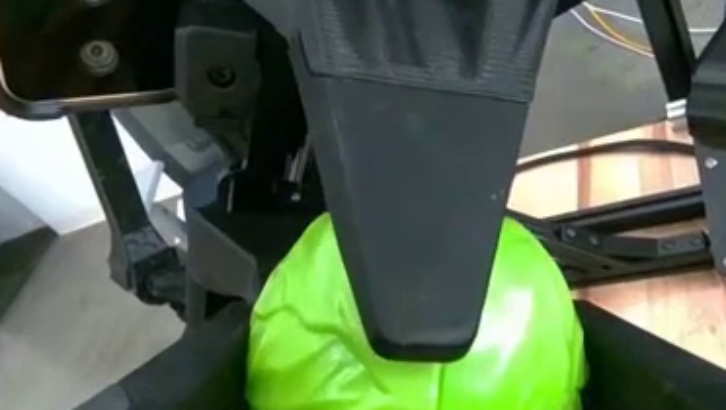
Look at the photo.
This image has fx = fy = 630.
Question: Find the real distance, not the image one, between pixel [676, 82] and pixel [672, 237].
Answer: 1.16 m.

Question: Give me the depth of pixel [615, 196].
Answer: 0.60 m.

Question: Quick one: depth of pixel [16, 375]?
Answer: 3.07 m.

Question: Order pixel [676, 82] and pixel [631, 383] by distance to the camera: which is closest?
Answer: Pixel [631, 383].

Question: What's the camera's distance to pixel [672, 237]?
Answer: 0.51 m.

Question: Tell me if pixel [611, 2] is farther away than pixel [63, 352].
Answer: No.

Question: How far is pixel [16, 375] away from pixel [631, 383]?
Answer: 3.56 m.

